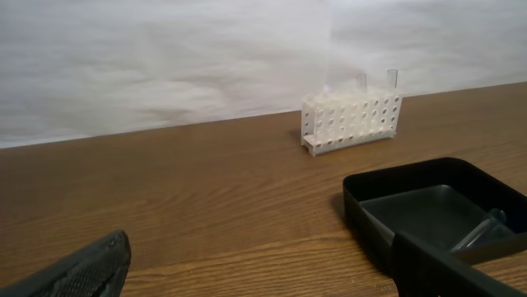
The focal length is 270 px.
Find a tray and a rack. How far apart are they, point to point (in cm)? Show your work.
Tray: at (387, 202), depth ≈ 36.2 cm
Rack: at (352, 122), depth ≈ 48.0 cm
Difference across the image ≈ 12.1 cm
Depth difference = 48.0 - 36.2 = 11.8 cm
Distance = sqrt(difference across the image^2 + depth difference^2) = sqrt(12.1^2 + 11.8^2) = 16.9 cm
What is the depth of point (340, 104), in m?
0.46
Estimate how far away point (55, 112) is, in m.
0.57
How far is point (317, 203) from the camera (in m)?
0.37
